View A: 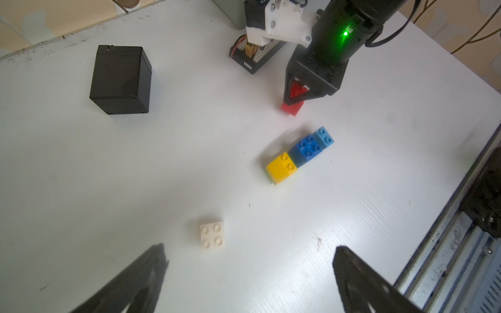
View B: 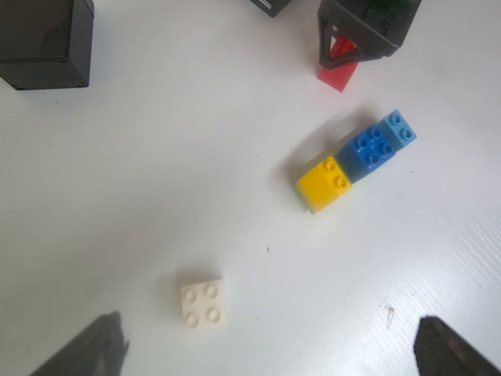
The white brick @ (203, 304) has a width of 31 mm.
